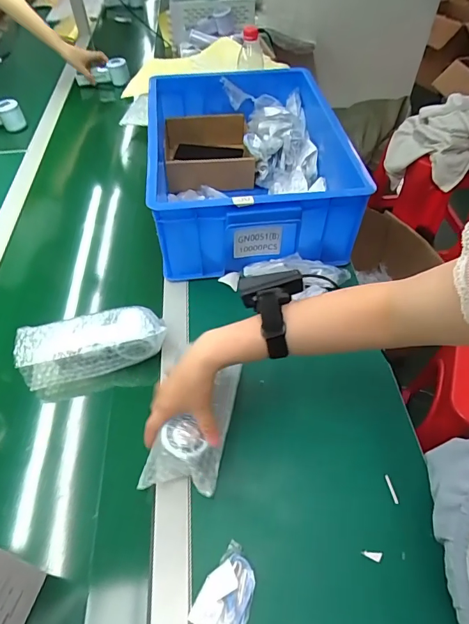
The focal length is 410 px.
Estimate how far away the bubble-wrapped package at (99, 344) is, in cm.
60.3
